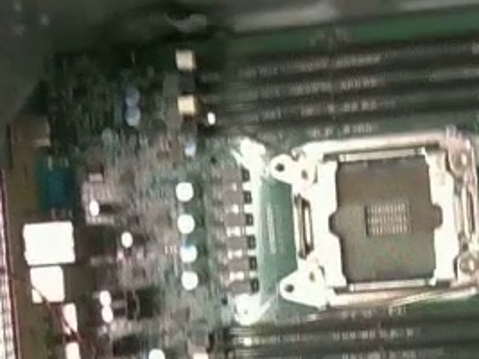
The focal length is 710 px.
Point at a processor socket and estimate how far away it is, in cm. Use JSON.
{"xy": [388, 212], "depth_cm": 32.2}
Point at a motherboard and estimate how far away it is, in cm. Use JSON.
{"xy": [339, 225], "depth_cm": 32.4}
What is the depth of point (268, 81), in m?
0.328
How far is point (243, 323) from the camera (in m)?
0.333
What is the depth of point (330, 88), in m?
0.325
